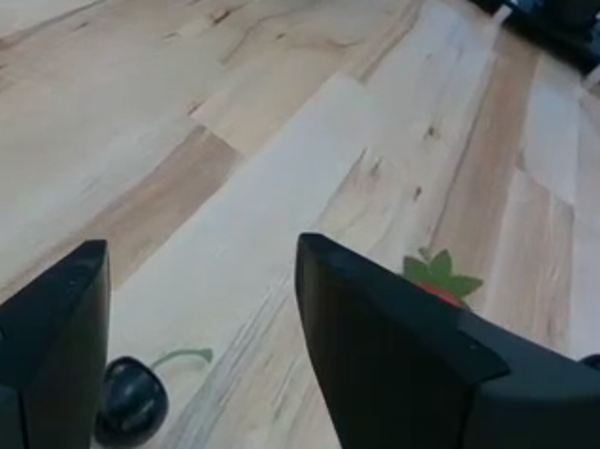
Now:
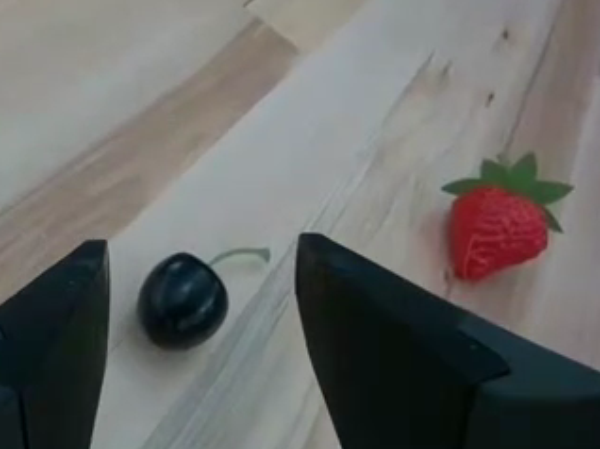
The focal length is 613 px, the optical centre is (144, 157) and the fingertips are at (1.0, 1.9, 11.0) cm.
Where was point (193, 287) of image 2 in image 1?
[135, 390]
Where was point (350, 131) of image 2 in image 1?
[287, 229]
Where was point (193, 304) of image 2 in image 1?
[135, 405]
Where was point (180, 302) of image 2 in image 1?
[124, 404]
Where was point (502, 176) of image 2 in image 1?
[423, 270]
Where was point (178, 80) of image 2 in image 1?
[126, 187]
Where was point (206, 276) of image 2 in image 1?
[147, 379]
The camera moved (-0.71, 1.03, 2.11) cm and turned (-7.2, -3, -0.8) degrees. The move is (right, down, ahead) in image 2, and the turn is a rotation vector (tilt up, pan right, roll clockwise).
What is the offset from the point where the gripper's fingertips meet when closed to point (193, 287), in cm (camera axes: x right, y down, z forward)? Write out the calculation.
Match in image 1: (135, 390)
Lens distortion: small
Without the rotation = (135, 390) rotated by (7.2, 3, 0.8) degrees = (164, 306)
Disparity in x = 164 - 193 = -29 px
Pixels from centre = 164 - 144 = 20 px
Depth = (focal length * move right - pixels from centre * move ahead) / disparity = (613 * (-0.71) - 20 * 2.11) / (-29) = (-435.23 - 42.2) / (-29) = -477.43 / (-29) = 16.5 cm
Right of the camera = (x - centre x) * depth / focal length = (193 - 144) * 16.5 / 613 = 1.3 cm
Down from the camera = (y - centre y) * depth / focal length = (287 - 157) * 16.5 / 613 = 3.5 cm
From the fingertips = (right, down, depth) - fingertips = (1.3, 3.5, 16.5) - (1.0, 1.9, 11.0) = (0.3, 1.6, 5.5) cm
Between the fingers? no
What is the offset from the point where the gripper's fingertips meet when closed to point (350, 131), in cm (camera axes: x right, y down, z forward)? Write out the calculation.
Match in image 1: (287, 229)
Lens distortion: small
Without the rotation = (287, 229) rotated by (7.2, 3, 0.8) degrees = (320, 154)
Disparity in x = 320 - 350 = -30 px
Pixels from centre = 320 - 144 = 176 px
Depth = (focal length * move right - pixels from centre * move ahead) / disparity = (613 * (-0.71) - 176 * 2.11) / (-30) = (-435.23 - 371.36) / (-30) = -806.59 / (-30) = 26.9 cm
Right of the camera = (x - centre x) * depth / focal length = (350 - 144) * 26.9 / 613 = 9.0 cm
Down from the camera = (y - centre y) * depth / focal length = (131 - 157) * 26.9 / 613 = -1.1 cm
From the fingertips = (right, down, depth) - fingertips = (9.0, -1.1, 26.9) - (1.0, 1.9, 11.0) = (8.0, -3.0, 15.9) cm
Between the fingers? no
